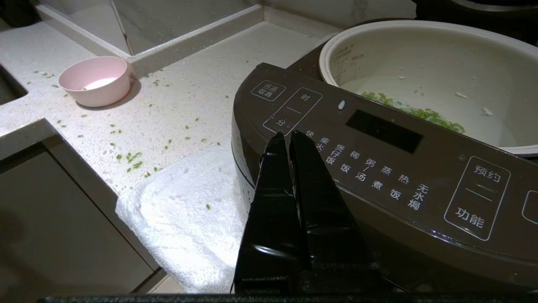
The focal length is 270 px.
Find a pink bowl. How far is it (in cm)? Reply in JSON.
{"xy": [94, 80], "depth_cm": 54.6}
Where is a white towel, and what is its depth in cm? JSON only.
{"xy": [189, 235], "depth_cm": 31.9}
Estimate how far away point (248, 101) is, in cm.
18.7
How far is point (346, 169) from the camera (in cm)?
14.7
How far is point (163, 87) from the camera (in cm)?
53.9
